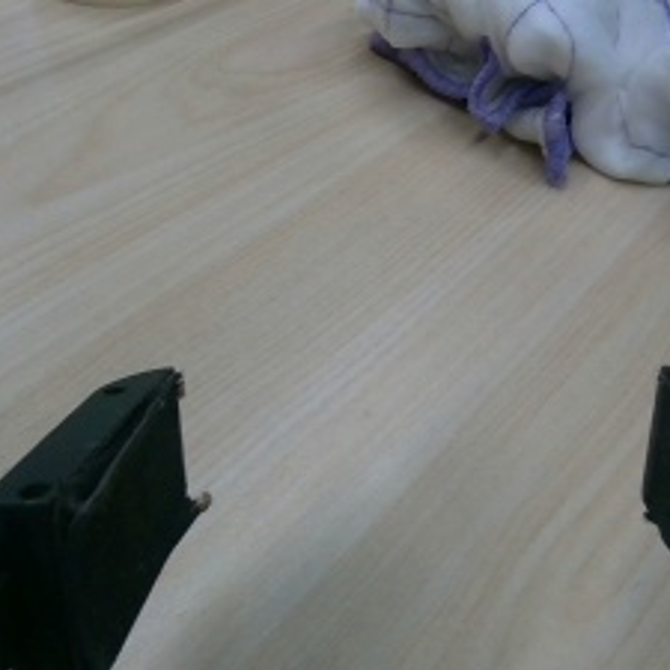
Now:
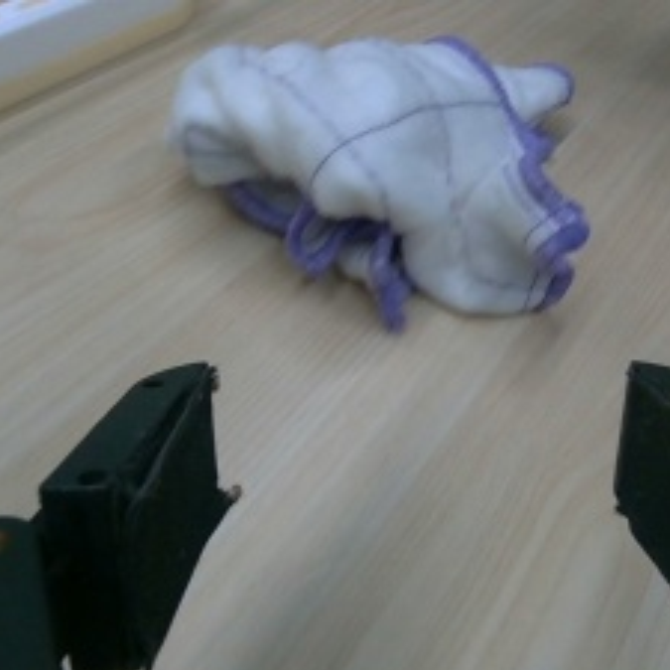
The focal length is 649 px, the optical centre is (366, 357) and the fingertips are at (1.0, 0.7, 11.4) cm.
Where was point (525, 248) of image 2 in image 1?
out of view
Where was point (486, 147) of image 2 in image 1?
[649, 32]
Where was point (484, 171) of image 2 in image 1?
[649, 50]
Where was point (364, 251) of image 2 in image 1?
[537, 111]
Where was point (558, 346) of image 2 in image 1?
out of view
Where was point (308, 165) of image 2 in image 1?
[505, 17]
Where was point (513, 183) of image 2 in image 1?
out of view
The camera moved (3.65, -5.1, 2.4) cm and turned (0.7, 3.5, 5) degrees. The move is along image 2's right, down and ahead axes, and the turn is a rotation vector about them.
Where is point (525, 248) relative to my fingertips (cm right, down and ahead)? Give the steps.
Same point in image 1: out of view, so can't triangulate
Estimated depth ≈ 18.3 cm
Right of the camera = (x - centre x) · depth / focal length = (525 - 366) · 18.3 / 649 = 4.5 cm
Down from the camera = (y - centre y) · depth / focal length = (248 - 357) · 18.3 / 649 = -3.1 cm
From the fingertips = (right, down, depth) - fingertips = (4.5, -3.1, 18.3) - (1.0, 0.7, 11.4) = (3.5, -3.8, 6.9) cm
Would the fingertips close on that exact spot? no
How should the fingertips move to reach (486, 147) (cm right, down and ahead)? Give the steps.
Same point in image 1: (649, 32)
Lens distortion: small
With the camera's turn undone = (649, 32) rotated by (-0.7, -3.5, -5) degrees = (574, 28)
Disparity in y = 28 - 147 = -119 px
Pixels from centre = 28 - 357 = -329 px
Depth = (focal length · move down - pixels from centre · move ahead) / disparity = (649 · (-5.1) - (-329) · 2.4) / (-119) = (-3309.9 - (-789.6)) / (-119) = -2520.3 / (-119) = 21.2 cm
Right of the camera = (x - centre x) · depth / focal length = (486 - 366) · 21.2 / 649 = 3.9 cm
Down from the camera = (y - centre y) · depth / focal length = (147 - 357) · 21.2 / 649 = -6.9 cm
From the fingertips = (right, down, depth) - fingertips = (3.9, -6.9, 21.2) - (1.0, 0.7, 11.4) = (2.9, -7.6, 9.8) cm
Would the fingertips close on that exact spot? no
